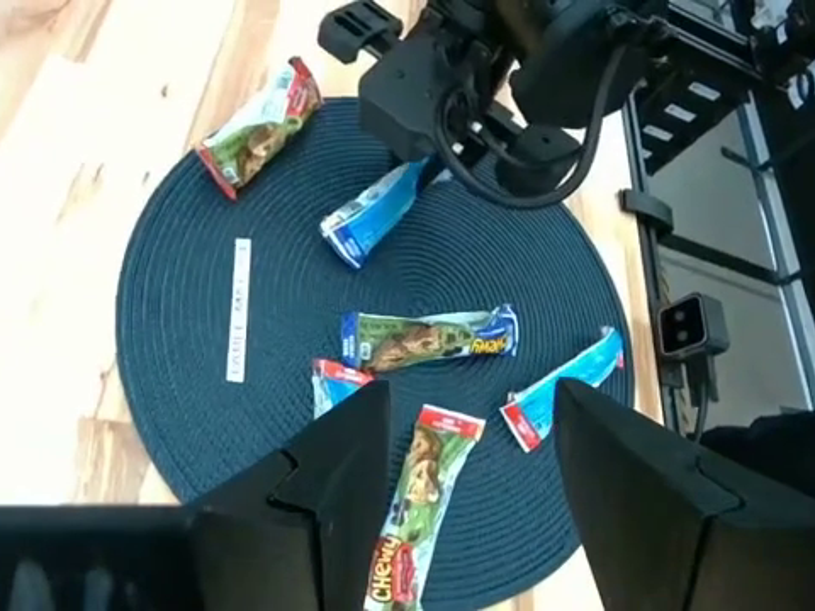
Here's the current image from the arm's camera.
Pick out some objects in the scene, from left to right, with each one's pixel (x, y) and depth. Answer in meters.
red green snack packet: [236, 151]; 0.363 m
white paper label strip: [238, 325]; 0.340 m
blue snack bar packet: [370, 341]; 0.352 m
red green snack packet: [442, 443]; 0.343 m
dark blue round placemat: [506, 528]; 0.353 m
blue snack bar packet: [528, 414]; 0.377 m
small black camera: [693, 325]; 0.438 m

